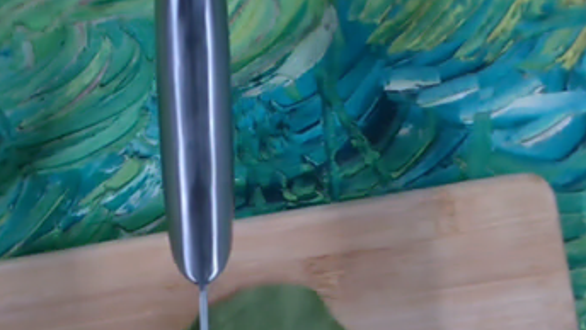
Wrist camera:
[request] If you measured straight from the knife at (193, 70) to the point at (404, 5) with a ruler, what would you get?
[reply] 0.154 m.
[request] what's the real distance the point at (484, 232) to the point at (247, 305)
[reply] 0.091 m.
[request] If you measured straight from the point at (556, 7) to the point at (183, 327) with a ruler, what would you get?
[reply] 0.188 m.
